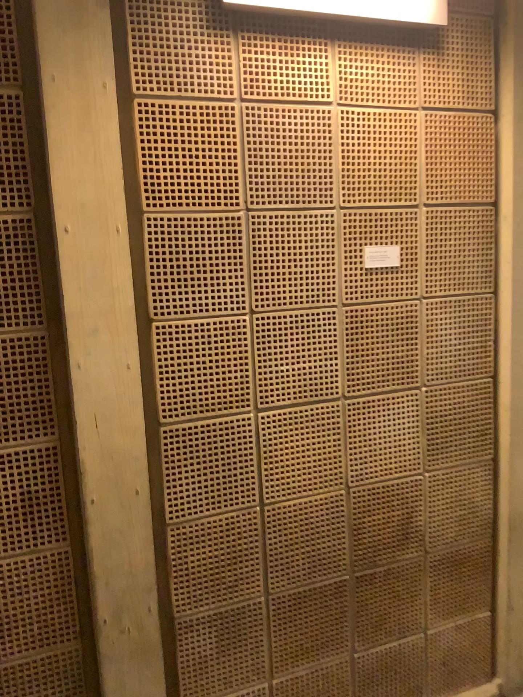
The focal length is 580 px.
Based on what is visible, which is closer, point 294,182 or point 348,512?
point 294,182

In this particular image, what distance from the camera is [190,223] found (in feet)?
4.51

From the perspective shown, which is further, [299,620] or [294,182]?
[299,620]

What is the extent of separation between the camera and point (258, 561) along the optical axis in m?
1.54

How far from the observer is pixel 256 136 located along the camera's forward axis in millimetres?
1400

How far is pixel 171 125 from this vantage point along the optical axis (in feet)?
4.36

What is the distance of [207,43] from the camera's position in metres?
1.34

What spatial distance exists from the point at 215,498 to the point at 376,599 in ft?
2.01

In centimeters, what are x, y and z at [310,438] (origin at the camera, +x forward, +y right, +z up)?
(155, 13, -25)

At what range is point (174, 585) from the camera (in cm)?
147

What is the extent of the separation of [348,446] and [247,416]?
314 mm

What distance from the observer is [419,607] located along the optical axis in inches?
69.1

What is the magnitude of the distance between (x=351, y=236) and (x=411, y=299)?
0.26 m

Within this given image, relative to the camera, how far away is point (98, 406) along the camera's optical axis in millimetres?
1310

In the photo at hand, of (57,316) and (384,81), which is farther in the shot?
(384,81)

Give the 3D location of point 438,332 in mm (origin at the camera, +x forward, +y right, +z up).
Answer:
(1658, 504, 41)

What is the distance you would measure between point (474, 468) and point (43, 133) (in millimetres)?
1476

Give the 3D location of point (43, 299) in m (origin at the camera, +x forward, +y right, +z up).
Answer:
(1.28, -0.49, 0.10)

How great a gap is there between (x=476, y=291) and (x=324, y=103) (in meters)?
0.69

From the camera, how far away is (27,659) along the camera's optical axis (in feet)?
4.42

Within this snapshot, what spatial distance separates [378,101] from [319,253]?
1.40ft

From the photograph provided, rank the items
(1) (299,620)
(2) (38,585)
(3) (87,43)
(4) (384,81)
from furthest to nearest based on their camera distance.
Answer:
(1) (299,620) → (4) (384,81) → (2) (38,585) → (3) (87,43)

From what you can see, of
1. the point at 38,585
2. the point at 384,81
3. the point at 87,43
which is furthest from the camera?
the point at 384,81
